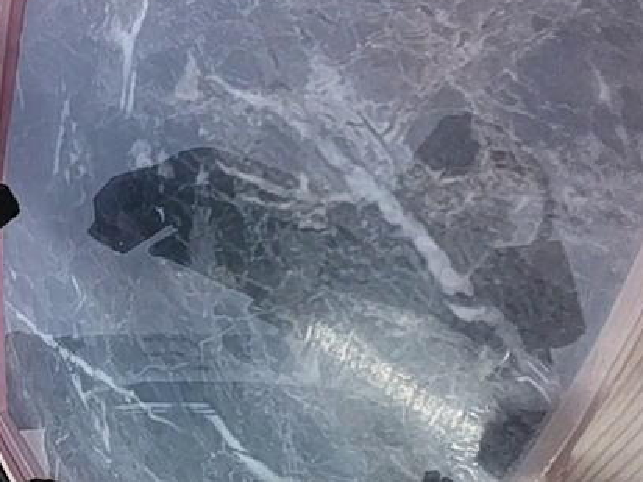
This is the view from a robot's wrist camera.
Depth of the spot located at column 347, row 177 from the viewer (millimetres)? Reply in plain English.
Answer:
It's about 121 mm away.
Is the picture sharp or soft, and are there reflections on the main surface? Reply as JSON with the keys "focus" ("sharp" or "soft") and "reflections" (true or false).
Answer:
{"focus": "soft", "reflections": true}
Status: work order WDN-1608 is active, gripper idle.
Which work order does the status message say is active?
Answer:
WDN-1608
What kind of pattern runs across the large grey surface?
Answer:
Pale, marble-like veins
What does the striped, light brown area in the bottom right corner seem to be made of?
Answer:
It seems to be made of wood, or something with a wood-grain finish.
